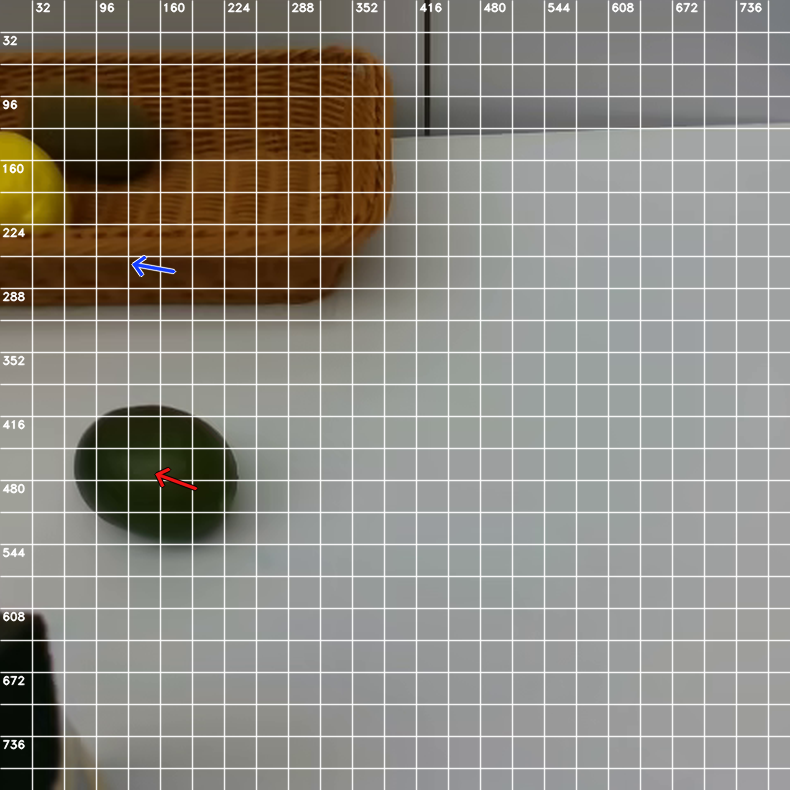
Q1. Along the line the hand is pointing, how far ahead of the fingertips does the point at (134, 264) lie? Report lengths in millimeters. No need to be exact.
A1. 414 mm

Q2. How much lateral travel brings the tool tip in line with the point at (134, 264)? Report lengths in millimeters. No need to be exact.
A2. left: 128 mm

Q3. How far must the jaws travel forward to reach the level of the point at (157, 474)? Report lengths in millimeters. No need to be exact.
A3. 284 mm

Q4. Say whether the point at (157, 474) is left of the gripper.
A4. yes

